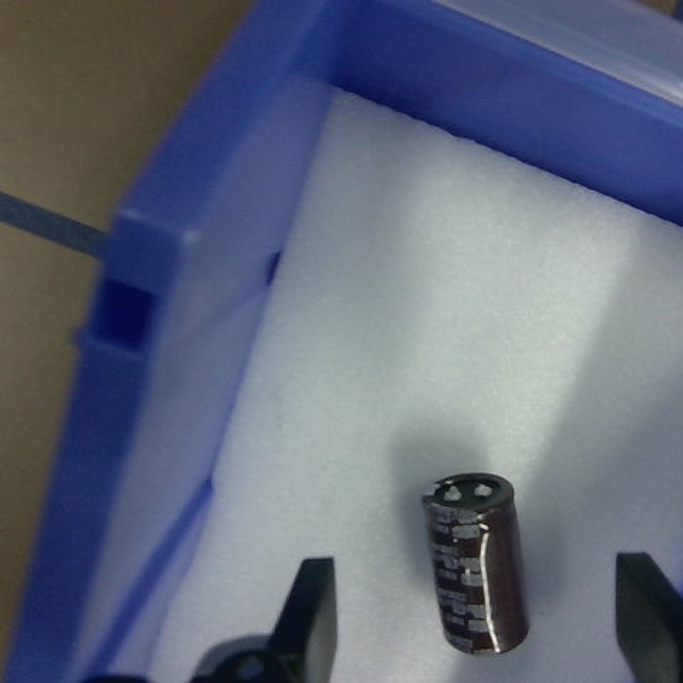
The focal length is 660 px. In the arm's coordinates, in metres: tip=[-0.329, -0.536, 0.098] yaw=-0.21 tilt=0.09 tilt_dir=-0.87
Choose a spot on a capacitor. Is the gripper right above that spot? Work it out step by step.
Capacitor: at (470, 508)
Going straight down, the gripper lands at: (443, 474)
Offset right in the image: about 0.007 m
Offset up in the image: about -0.005 m
Image right, in the arm's axes = (cos(yaw), sin(yaw)) = (cos(-0.21), sin(-0.21)) = (0.978, -0.208)
Image up, in the arm's axes = (-sin(yaw), cos(yaw)) = (0.208, 0.978)
Move = offset right * image right + offset up * image up = 0.007 * (0.978, -0.208) + (-0.005) * (0.208, 0.978) = (0.006, -0.006) m
New position = tip + move = (-0.329, -0.536) + (0.006, -0.006) = (-0.323, -0.542) m
Length of the move = sqrt(0.006^2 + (-0.006)^2) = 0.008 m
Lined up (within 0.02 m)? 0.008 < 0.02, so yes
